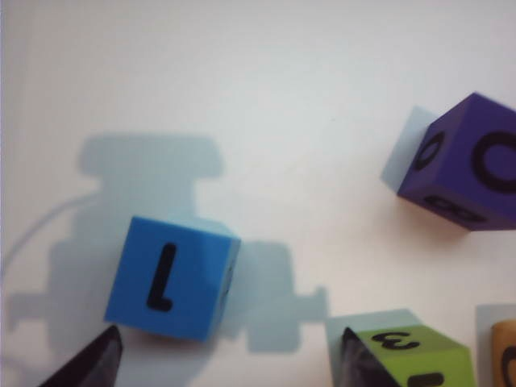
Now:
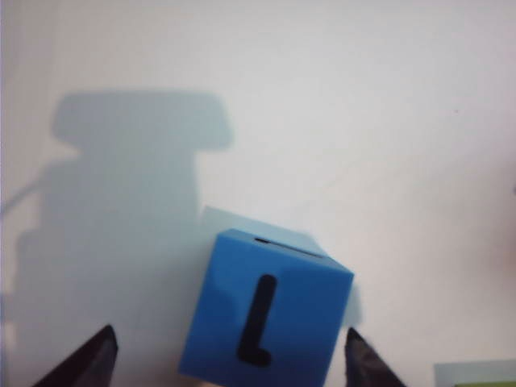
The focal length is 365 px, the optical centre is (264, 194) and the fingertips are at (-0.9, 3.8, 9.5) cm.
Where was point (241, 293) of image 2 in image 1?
[150, 258]
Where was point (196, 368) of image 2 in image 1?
[117, 316]
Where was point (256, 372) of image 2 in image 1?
[162, 316]
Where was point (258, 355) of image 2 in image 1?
[162, 303]
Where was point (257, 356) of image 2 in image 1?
[162, 304]
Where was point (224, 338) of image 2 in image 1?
[137, 293]
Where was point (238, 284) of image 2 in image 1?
[147, 252]
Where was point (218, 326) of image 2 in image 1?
[133, 284]
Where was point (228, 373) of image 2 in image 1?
[141, 318]
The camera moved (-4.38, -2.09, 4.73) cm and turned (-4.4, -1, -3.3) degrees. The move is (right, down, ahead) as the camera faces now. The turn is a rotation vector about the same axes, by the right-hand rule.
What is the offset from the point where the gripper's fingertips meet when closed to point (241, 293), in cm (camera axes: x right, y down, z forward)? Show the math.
Same point in image 1: (150, 258)
Lens distortion: small
Without the rotation = (150, 258) rotated by (4.4, 1, 3.3) degrees = (155, 223)
Disparity in x = 155 − 241 = -86 px
Pixels from centre = 155 − 264 = -109 px
Depth = (focal length × move right − pixels from centre × move ahead) ÷ disparity = (365 × (-4.38) − (-109) × 4.73) ÷ (-86) = (-1598.7 − (-515.57)) ÷ (-86) = -1083.13 ÷ (-86) = 12.6 cm
Right of the camera = (x − centre x) × depth ÷ focal length = (241 − 264) × 12.6 ÷ 365 = -0.8 cm
Down from the camera = (y − centre y) × depth ÷ focal length = (293 − 194) × 12.6 ÷ 365 = 3.4 cm
Offset = (right, down, depth) − fingertips = (-0.8, 3.4, 12.6) − (-0.9, 3.8, 9.5) = (0.1, -0.4, 3.1) cm
Between the fingers? no
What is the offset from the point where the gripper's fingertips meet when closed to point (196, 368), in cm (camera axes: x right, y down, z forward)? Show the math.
Same point in image 1: (117, 316)
Lens distortion: small
Without the rotation = (117, 316) rotated by (4.4, 1, 3.3) degrees = (122, 277)
Disparity in y = 277 − 368 = -91 px
Pixels from centre = 277 − 194 = 83 px
Depth = (focal length × move down − pixels from centre × move ahead) ÷ disparity = (365 × (-2.09) − 83 × 4.73) ÷ (-91) = (-762.85 − 392.59) ÷ (-91) = -1155.44 ÷ (-91) = 12.7 cm
Right of the camera = (x − centre x) × depth ÷ focal length = (196 − 264) × 12.7 ÷ 365 = -2.4 cm
Down from the camera = (y − centre y) × depth ÷ focal length = (368 − 194) × 12.7 ÷ 365 = 6.1 cm
Offset = (right, down, depth) − fingertips = (-2.4, 6.1, 12.7) − (-0.9, 3.8, 9.5) = (-1.5, 2.3, 3.2) cm
Between the fingers? no
